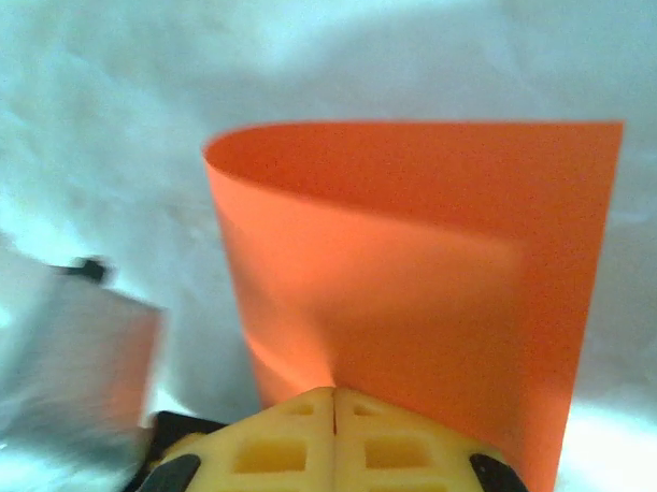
What is the distance between the camera and the spot at pixel (234, 330)? Answer in a sentence.
The depth at the spot at pixel (234, 330) is 0.169 m.
How far would I have to move to get from the spot at pixel (299, 60) to the spot at pixel (260, 54) in a straight line? Answer in a sentence.
A straight line from the spot at pixel (299, 60) to the spot at pixel (260, 54) would be 0.017 m long.
Under 0.08 m from the camera, the spot at pixel (260, 54)? Answer yes or no.
No.
The spot at pixel (383, 303) is how far from the camera? Answer in a sentence.
From the viewpoint of this photo, the spot at pixel (383, 303) is 0.078 m away.
Is the spot at pixel (251, 145) less than 0.35 m out from the lens? Answer yes or no.
Yes.
Hey, which is nearer the camera, the spot at pixel (299, 60) or the spot at pixel (189, 401)? Answer in a sentence.
Of the spot at pixel (299, 60) and the spot at pixel (189, 401), the shallower in depth is the spot at pixel (299, 60).
